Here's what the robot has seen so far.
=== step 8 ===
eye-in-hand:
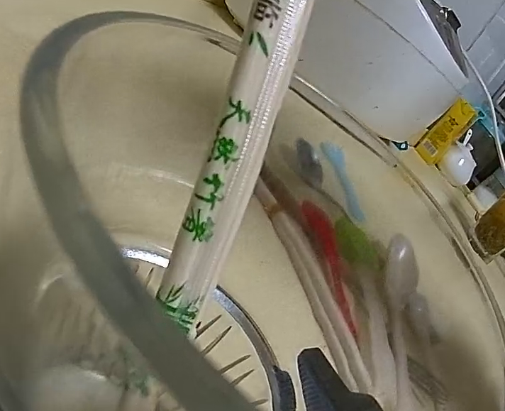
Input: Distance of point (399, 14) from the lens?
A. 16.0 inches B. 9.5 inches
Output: A. 16.0 inches
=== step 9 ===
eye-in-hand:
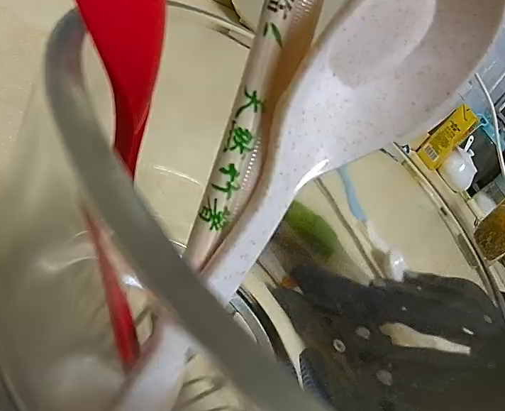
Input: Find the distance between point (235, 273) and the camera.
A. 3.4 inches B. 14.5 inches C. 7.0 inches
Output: A. 3.4 inches
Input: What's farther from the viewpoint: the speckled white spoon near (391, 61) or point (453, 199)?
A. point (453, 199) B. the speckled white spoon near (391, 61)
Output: A. point (453, 199)
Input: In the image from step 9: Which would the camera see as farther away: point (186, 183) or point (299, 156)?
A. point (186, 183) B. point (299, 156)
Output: A. point (186, 183)
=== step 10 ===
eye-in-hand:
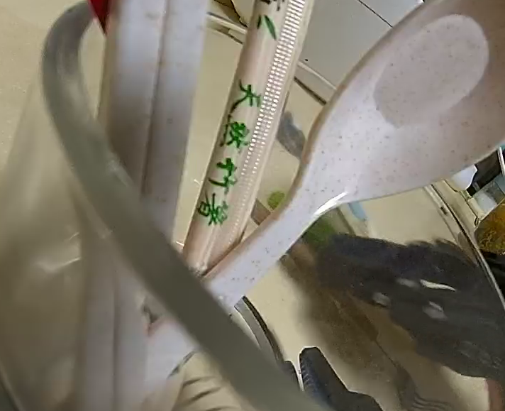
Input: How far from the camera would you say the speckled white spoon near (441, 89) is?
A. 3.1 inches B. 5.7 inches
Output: A. 3.1 inches
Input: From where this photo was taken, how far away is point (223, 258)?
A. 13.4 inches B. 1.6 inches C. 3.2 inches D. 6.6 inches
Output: C. 3.2 inches
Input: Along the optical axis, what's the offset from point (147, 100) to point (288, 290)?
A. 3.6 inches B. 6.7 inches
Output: B. 6.7 inches
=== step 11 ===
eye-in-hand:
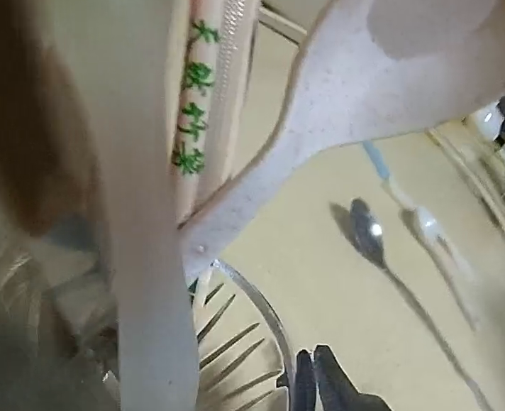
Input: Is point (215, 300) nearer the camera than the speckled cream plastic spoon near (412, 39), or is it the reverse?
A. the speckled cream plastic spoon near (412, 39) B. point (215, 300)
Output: A. the speckled cream plastic spoon near (412, 39)
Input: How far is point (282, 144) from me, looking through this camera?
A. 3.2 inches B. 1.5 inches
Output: A. 3.2 inches
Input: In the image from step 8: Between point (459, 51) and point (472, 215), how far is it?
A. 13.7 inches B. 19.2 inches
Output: A. 13.7 inches
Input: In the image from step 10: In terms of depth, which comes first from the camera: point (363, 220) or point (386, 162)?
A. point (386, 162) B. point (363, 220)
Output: A. point (386, 162)
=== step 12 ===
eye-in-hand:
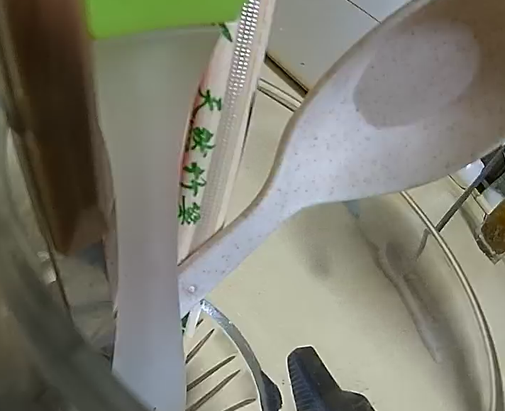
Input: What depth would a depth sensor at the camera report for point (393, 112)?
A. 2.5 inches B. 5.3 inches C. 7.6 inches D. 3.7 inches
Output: D. 3.7 inches
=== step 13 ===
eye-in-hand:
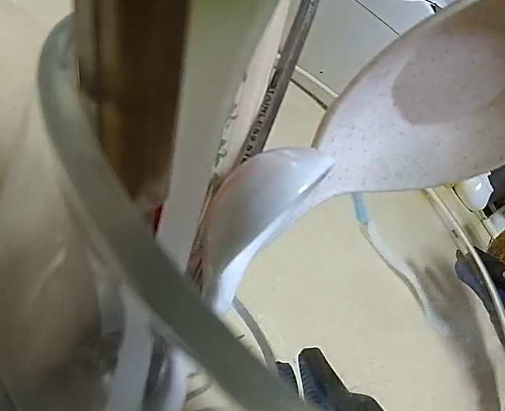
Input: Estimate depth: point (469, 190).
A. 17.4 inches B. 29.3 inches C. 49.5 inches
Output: B. 29.3 inches
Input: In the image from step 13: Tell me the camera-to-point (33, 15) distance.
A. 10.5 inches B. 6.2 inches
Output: A. 10.5 inches
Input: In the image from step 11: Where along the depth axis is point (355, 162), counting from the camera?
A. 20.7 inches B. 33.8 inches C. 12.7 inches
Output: C. 12.7 inches
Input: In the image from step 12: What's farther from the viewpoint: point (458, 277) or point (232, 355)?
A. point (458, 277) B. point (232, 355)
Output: A. point (458, 277)
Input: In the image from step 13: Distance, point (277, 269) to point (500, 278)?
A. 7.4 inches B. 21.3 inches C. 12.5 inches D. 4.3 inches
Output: A. 7.4 inches
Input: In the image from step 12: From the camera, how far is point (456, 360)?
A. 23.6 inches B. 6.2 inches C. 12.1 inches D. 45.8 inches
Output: C. 12.1 inches
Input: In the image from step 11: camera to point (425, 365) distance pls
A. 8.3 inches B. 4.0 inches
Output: A. 8.3 inches
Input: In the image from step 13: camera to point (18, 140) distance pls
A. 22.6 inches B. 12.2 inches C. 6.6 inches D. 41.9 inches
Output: C. 6.6 inches
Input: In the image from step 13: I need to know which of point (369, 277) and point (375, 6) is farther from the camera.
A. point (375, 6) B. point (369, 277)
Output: A. point (375, 6)
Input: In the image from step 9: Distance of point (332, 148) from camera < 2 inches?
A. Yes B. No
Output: B. No
